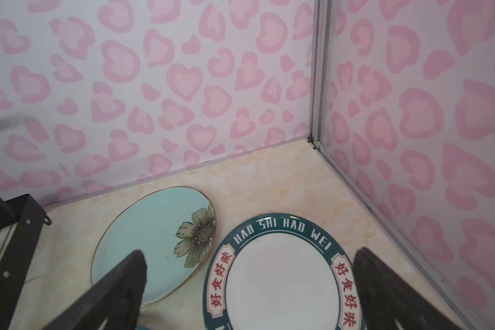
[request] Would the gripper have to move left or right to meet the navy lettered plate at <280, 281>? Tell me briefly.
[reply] Pretty sure it's right.
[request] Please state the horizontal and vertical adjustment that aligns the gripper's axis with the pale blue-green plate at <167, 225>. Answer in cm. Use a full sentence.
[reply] Move the gripper 14.9 cm to the left and 22.1 cm down.
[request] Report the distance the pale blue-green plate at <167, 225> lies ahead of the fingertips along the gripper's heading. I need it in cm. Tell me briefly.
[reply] 22.4 cm from the fingertips.
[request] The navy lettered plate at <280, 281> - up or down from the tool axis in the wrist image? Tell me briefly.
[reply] Looks like down.
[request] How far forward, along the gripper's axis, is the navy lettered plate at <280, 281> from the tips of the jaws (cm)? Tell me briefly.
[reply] 12.7 cm ahead.
